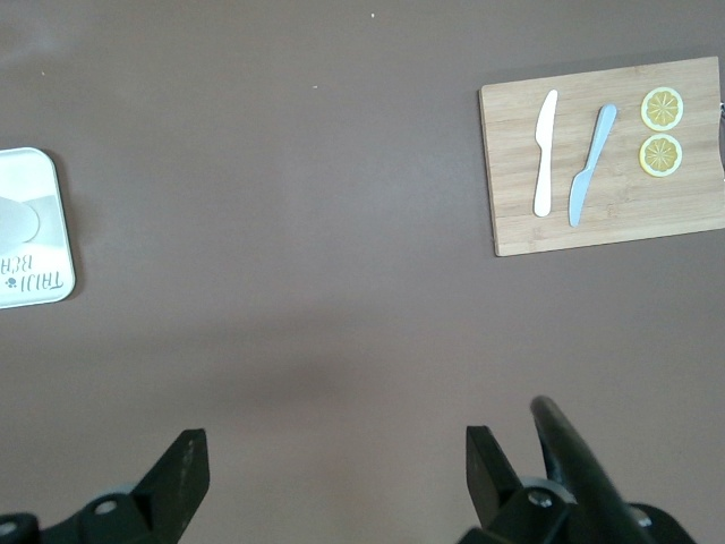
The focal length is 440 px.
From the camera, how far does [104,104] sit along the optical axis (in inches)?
24.20

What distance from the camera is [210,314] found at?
2.092 ft

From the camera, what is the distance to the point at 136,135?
618mm

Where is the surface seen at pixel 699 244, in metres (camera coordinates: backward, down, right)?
(-0.630, -0.043, 0.485)

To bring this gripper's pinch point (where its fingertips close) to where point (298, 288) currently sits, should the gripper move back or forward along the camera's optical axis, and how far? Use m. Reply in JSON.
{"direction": "forward", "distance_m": 0.471}

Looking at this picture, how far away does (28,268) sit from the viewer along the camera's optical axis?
62.9cm

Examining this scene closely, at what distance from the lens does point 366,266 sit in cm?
63.2

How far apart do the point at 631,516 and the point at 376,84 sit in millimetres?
611

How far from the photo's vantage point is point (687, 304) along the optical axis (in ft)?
2.088

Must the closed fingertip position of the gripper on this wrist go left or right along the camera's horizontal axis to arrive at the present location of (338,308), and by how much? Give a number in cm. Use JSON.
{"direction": "left", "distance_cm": 2.8}

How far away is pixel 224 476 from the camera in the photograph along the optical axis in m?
0.656

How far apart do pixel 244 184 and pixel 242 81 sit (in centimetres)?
14.4

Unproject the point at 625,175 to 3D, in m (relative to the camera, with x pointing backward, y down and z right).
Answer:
(-0.612, -0.139, 0.367)

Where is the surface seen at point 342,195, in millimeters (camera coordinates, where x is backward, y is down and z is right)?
(-625, -111, -32)

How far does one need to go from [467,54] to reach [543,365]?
459 millimetres

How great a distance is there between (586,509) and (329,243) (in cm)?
55.2

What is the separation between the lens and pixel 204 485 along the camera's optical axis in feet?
0.482

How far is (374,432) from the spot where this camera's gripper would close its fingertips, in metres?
0.518

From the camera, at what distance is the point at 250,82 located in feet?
2.010

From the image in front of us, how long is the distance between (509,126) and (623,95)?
6.50 inches

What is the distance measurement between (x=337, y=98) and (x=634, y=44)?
0.425 meters

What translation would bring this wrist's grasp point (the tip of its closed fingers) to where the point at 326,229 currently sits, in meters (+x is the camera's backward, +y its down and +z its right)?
(-0.465, -0.123, -0.044)
